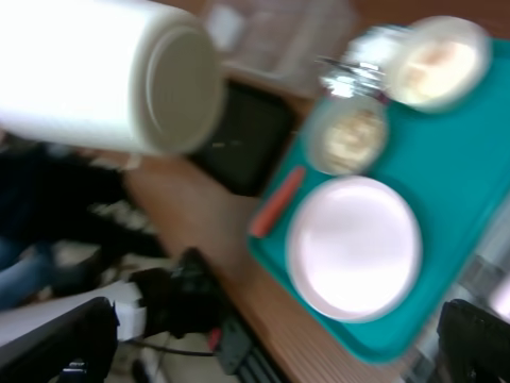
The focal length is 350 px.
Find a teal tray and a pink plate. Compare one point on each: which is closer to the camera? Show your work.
Teal tray: pixel (456, 157), depth: about 41.1 cm
Pink plate: pixel (355, 246), depth: about 45.9 cm
Compare the depths: 41.1 < 45.9
Answer: teal tray
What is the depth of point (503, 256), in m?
0.302
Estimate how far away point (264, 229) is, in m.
0.553
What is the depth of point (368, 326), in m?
0.420
